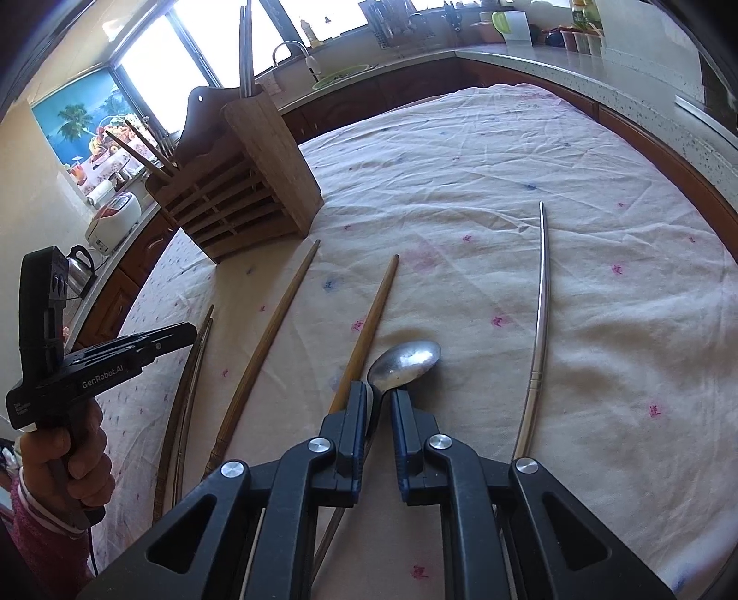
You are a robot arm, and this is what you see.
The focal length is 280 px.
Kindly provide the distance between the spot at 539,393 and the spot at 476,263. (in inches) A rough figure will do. Around 3 inches, point to point.
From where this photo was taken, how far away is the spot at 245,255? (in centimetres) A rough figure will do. Looks like 27 centimetres.
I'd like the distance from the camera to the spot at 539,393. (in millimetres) Somewhere near 102 millimetres.
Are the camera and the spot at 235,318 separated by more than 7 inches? Yes.
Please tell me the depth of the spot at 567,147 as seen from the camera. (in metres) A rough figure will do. Its depth is about 0.19 metres.
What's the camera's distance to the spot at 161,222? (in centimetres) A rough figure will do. Around 101 centimetres.
